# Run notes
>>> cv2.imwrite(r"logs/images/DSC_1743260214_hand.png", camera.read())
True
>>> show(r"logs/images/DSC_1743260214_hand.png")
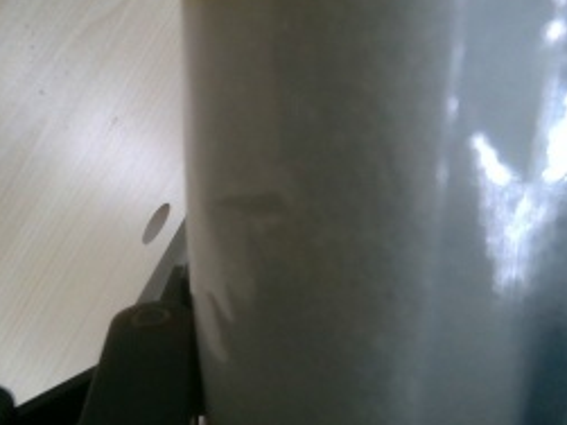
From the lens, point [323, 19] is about 5.2 cm away.
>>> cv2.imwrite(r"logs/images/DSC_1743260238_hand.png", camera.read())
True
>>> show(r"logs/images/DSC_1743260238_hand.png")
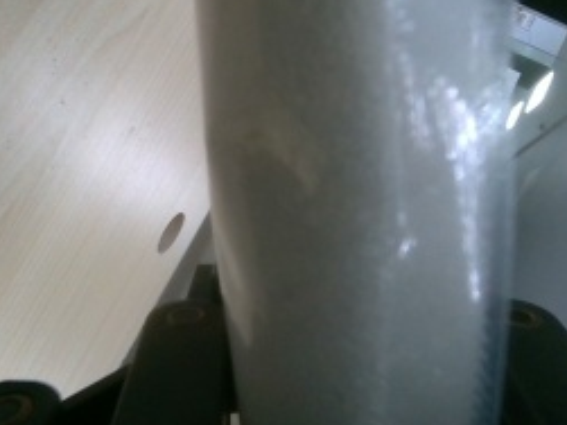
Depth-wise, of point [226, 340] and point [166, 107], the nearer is point [226, 340].
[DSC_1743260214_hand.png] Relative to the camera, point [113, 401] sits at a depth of 6.0 cm.
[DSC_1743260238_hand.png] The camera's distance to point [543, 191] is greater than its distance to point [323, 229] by 315.4 cm.
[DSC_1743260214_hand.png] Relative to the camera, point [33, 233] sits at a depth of 31.0 cm.
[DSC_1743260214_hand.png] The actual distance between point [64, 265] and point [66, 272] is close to 1.1 cm.
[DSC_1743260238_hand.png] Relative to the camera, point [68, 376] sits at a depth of 46.8 cm.
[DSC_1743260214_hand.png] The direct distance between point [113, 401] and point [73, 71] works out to 24.9 cm.
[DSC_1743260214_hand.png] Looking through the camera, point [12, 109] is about 23.7 cm away.
